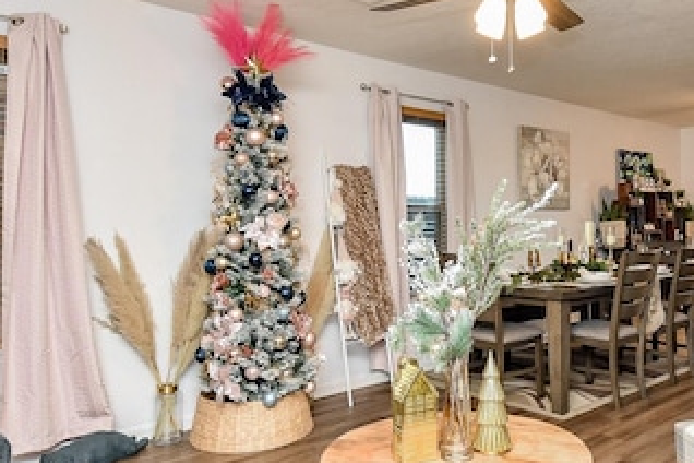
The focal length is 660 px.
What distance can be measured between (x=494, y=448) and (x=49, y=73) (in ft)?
9.71

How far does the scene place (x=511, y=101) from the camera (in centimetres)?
615

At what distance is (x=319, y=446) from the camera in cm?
370

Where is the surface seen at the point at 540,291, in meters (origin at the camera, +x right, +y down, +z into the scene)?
(1.25, 0.39, 4.12)

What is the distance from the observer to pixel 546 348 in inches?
179

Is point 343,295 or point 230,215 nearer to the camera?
point 230,215

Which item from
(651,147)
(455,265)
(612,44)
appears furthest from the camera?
(651,147)

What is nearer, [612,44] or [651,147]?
[612,44]

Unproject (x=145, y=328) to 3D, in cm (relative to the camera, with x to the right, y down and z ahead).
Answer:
(-108, 54, 390)

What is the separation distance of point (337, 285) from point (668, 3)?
2.73m

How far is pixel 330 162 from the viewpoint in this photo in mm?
4861

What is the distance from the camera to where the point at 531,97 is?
631cm

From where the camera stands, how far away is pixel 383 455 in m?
2.05

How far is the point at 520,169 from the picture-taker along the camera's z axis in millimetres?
6213

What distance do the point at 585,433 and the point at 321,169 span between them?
249 centimetres

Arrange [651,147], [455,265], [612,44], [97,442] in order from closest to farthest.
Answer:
[455,265]
[97,442]
[612,44]
[651,147]

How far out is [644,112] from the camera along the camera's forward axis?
7.13 meters

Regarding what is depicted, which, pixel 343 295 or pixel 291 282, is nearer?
pixel 291 282

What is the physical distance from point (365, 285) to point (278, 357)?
1.21m

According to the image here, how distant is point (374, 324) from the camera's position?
483 cm

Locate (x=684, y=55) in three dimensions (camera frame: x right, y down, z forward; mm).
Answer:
(2577, -1347, 4696)

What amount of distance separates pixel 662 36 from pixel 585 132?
276cm

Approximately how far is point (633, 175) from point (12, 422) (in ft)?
21.2
